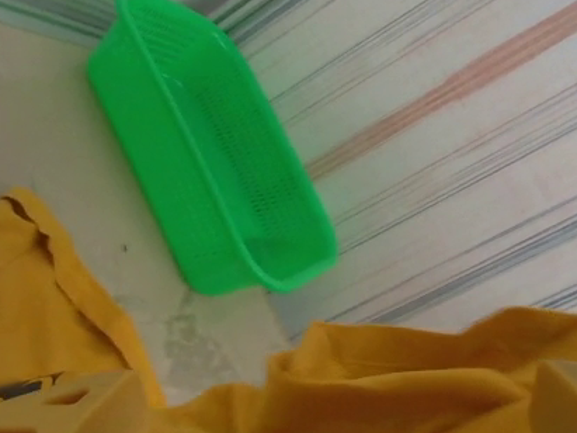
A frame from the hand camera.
Which is closest to the camera between the spot at (310,97) and the shirt seen at (420,418)?
shirt seen at (420,418)

Next, the distance between the shirt seen at (420,418) and the spot at (546,107). (in inches) No need to be exact. Digits only.
24

Camera distance of the spot at (59,290), in inches? No need to be exact. Digits only.
17

What's the range from the camera to the spot at (420,322), in inches? No need to be exact. Digits only.
29

Calculate the distance from the spot at (435,236) to the spot at (420,322). (in inches) No need to be exact. Digits only.
5

Straight-line distance, the spot at (59,290) to the spot at (66,78), in inches? No need to be exact. Digits only.
10

Tell me the distance from the viewpoint to the spot at (546,107). (in inches) No need to be exact. Digits only.
26

